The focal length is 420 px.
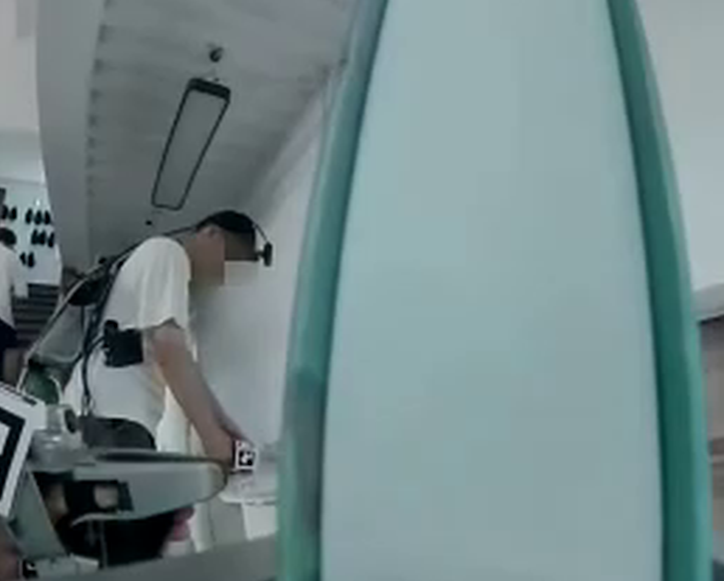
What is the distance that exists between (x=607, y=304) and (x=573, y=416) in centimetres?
1.8

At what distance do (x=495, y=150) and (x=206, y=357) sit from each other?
4047mm

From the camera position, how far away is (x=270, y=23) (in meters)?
1.85

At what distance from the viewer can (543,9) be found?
0.07 metres

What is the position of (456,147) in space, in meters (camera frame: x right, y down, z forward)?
(0.015, -0.025, 0.071)

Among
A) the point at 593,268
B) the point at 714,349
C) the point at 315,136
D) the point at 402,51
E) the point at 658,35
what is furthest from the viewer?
the point at 315,136

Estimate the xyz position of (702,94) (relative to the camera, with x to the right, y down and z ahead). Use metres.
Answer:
(0.601, -0.388, 0.576)

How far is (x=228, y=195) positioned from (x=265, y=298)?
1.11m

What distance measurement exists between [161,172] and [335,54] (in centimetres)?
109.1

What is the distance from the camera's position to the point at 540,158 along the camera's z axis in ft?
0.21

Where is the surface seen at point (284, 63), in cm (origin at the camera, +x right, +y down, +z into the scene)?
(-43.4, -112.2, 208.4)

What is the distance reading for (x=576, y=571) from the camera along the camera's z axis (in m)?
0.05

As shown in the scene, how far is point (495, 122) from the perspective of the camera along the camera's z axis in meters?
0.07

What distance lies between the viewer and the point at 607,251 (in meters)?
0.06

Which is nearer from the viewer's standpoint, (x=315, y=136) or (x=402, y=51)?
(x=402, y=51)

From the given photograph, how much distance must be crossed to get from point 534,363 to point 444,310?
0.02 meters

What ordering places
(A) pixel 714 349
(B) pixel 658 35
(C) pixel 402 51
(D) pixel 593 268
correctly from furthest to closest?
1. (B) pixel 658 35
2. (A) pixel 714 349
3. (C) pixel 402 51
4. (D) pixel 593 268

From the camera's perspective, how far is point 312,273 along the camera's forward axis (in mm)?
71

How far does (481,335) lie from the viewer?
0.198 ft

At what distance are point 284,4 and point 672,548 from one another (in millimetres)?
2173

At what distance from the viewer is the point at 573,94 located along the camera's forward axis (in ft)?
0.22

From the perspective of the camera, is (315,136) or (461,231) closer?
(461,231)

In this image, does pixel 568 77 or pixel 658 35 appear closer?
pixel 568 77
